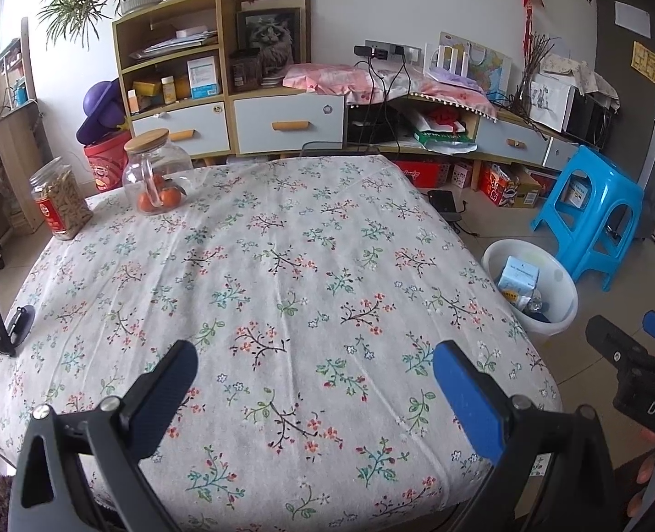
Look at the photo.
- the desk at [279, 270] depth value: 332 millimeters
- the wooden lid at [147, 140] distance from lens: 349 millimeters
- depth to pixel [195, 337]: 258 millimeters
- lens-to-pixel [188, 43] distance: 576 millimeters
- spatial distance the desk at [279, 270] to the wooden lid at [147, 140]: 305 millimeters
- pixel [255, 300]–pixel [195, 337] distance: 77 millimeters
